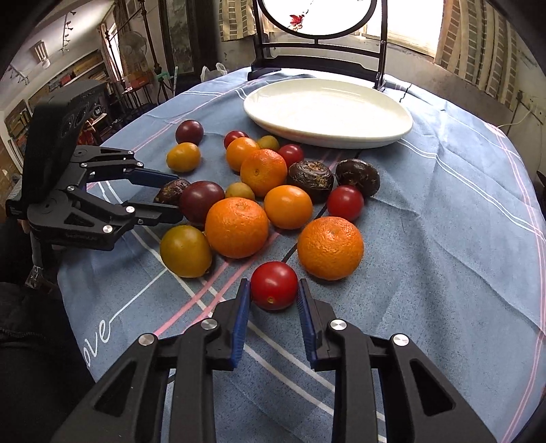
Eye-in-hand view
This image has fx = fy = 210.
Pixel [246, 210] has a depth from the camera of 5.5 inches.
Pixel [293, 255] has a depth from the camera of 6.1 inches.
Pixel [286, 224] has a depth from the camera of 6.1 inches.
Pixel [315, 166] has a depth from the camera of 7.2 inches.
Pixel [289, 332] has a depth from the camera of 4.8 inches.
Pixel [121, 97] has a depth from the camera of 92.1 inches.
